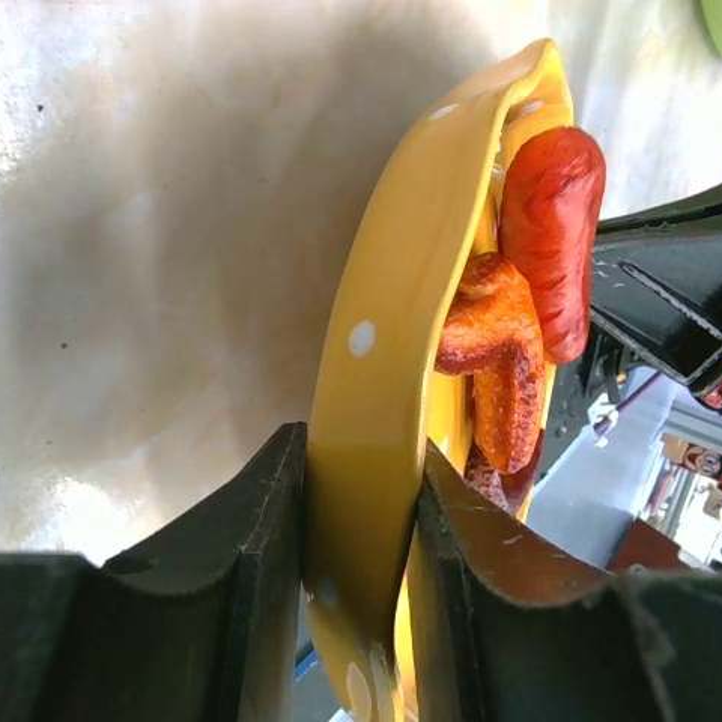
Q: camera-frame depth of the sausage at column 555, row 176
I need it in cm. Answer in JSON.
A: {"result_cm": 15.8}
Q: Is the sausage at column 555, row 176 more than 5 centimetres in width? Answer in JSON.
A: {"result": false}
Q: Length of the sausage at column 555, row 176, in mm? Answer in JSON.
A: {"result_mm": 48}
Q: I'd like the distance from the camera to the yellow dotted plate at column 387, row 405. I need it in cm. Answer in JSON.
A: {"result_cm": 11.1}
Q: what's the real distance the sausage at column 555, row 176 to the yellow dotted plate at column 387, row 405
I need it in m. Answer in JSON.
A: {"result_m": 0.083}
